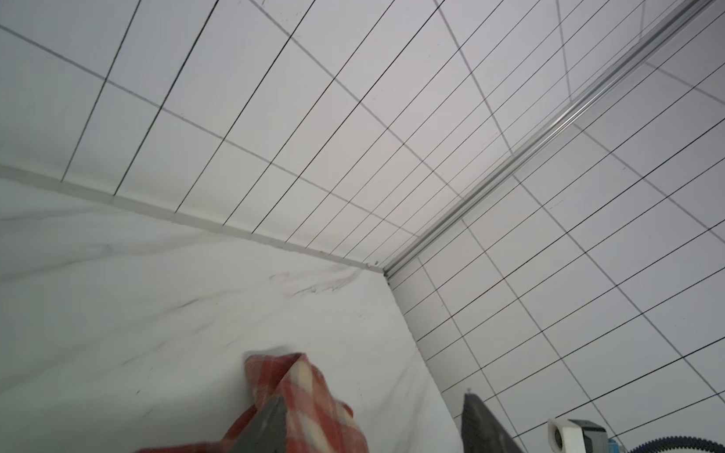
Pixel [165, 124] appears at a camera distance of 0.380m.
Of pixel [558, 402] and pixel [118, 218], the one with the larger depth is pixel [558, 402].
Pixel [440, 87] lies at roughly 0.521m from the camera.
